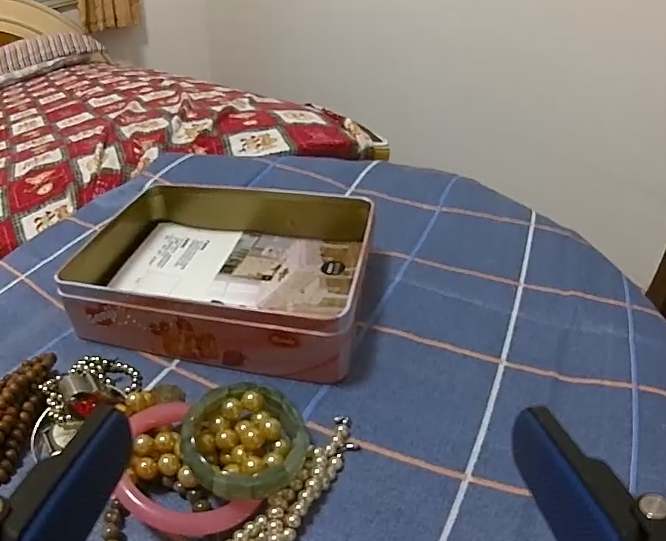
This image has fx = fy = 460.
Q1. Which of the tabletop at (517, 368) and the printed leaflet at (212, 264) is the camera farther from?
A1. printed leaflet

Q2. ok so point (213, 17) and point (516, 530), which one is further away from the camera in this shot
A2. point (213, 17)

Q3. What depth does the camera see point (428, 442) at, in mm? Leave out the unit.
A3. 223

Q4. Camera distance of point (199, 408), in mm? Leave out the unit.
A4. 204

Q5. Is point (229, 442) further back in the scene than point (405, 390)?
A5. No.

